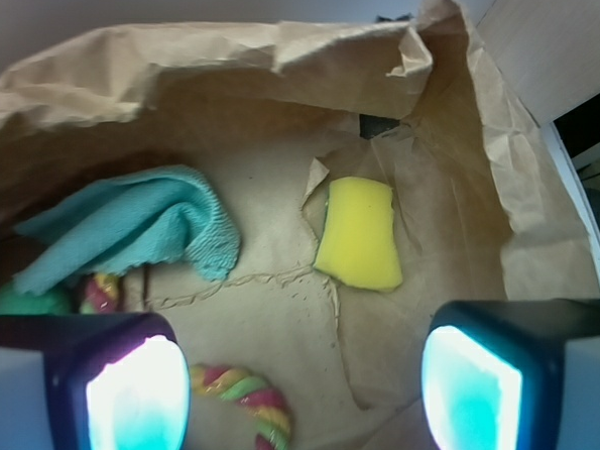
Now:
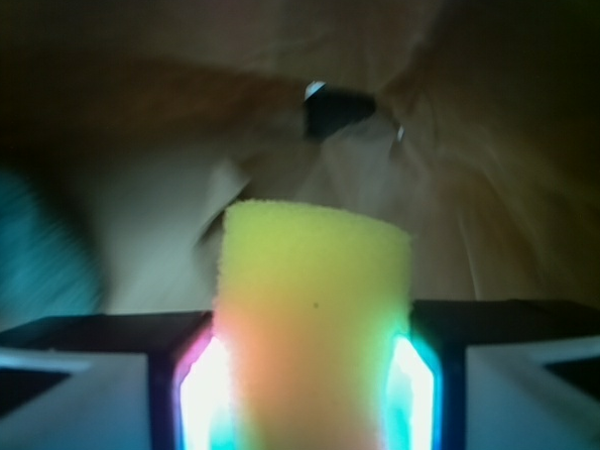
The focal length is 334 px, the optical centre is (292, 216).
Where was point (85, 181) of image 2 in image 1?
[222, 171]
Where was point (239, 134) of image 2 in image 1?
[316, 137]
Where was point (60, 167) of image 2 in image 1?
[207, 164]
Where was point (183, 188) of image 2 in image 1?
[282, 173]
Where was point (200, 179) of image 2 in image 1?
[292, 167]
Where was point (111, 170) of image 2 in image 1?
[238, 164]
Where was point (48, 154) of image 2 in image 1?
[202, 156]
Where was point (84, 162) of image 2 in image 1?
[222, 160]
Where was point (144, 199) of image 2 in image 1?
[259, 181]
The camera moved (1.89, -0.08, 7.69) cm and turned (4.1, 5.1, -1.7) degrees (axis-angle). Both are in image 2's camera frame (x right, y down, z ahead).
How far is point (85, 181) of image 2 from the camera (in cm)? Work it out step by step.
In image 1: (222, 171)
Lens distortion: too large to triangulate
Depth ≈ 12.3 cm
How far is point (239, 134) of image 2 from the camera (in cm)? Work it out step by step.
In image 1: (316, 137)
Lens distortion: small
Without the rotation = (316, 137) rotated by (-4.1, -5.1, 1.7) degrees = (288, 162)
Parallax in x = 288 − 239 = 49 px
Pixels from centre = 288 − 292 = -4 px
Depth = (focal length × move right − pixels from centre × move ahead) / parallax = (334 × 1.89 − (-4) × 7.69) / 49 = (631.26 − (-30.76)) / 49 = 662.02 / 49 = 13.5 cm
